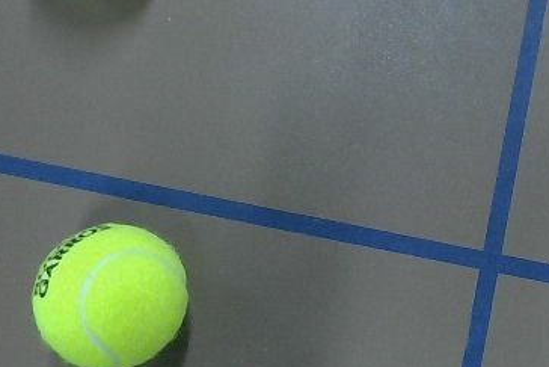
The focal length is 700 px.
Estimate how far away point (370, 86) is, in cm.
38.3
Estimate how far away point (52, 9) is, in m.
0.38
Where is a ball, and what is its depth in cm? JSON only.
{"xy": [112, 287], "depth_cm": 30.4}
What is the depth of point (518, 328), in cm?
36.9
